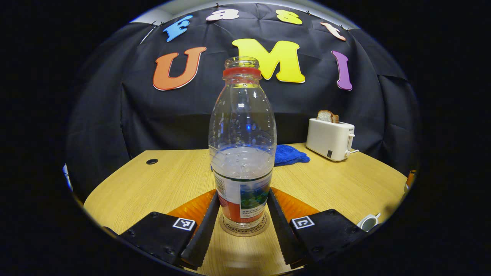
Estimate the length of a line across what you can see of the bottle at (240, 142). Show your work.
Physical size: about 5.5 cm
Edge pixels: (208, 142), (276, 142)
Size in pixels = 276 - 208 = 68 px
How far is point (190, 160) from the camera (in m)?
0.433
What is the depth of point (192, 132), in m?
0.550
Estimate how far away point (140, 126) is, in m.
0.499
